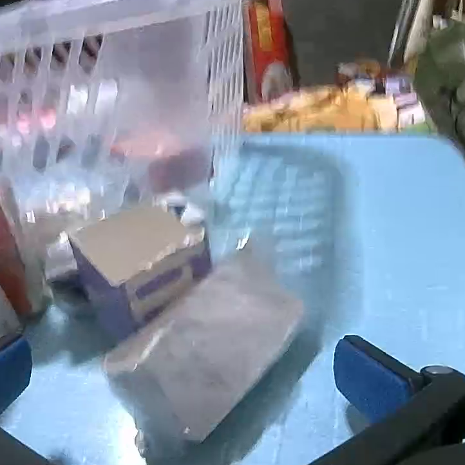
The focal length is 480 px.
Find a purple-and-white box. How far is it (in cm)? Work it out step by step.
Position in the image: (138, 257)
Opposite edges: (86, 290), (206, 236)
Size in the image = √((206 - 86)² + (290 - 236)²) = 132 px
True size ≈ 4.9 cm
Depth = focal length × true size / size in the image = 480 × 4.9 / 132 = 17.8 cm
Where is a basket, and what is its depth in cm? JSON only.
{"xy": [120, 75], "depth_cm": 21.5}
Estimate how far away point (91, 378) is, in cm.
18.2
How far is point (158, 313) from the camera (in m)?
0.16
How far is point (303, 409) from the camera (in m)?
0.15
